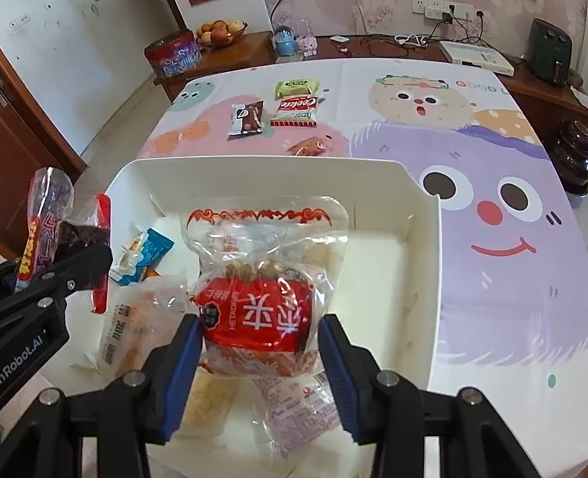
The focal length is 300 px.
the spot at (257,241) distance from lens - 0.124 m
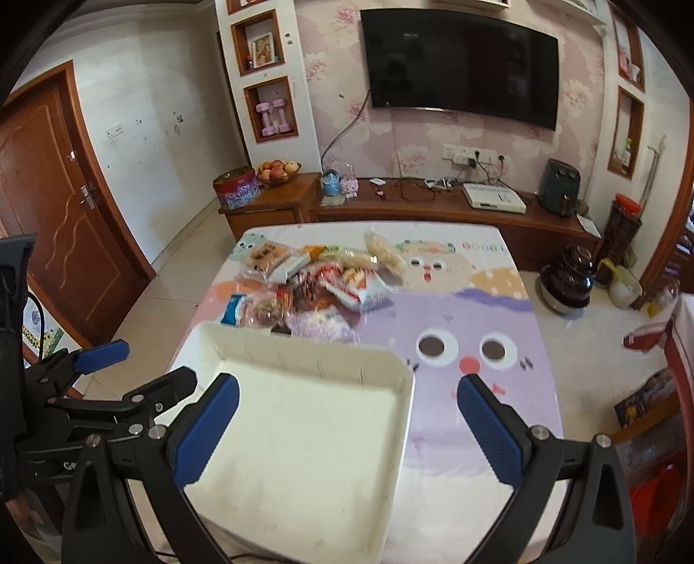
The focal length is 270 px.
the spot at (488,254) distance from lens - 0.511 m
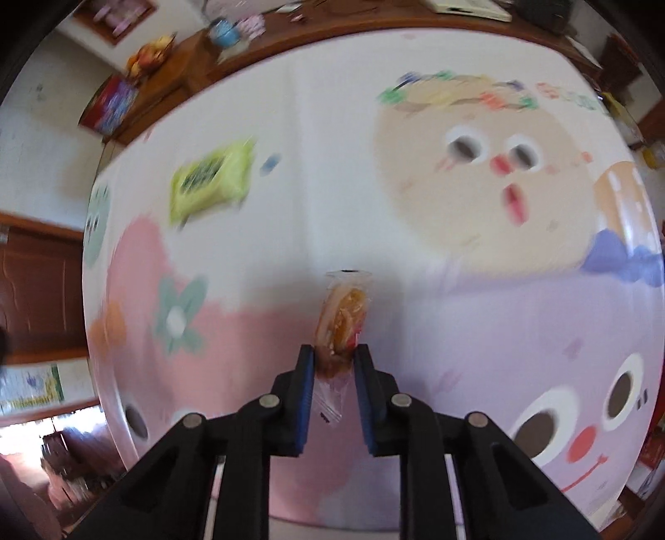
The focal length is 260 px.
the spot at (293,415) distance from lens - 0.071 m
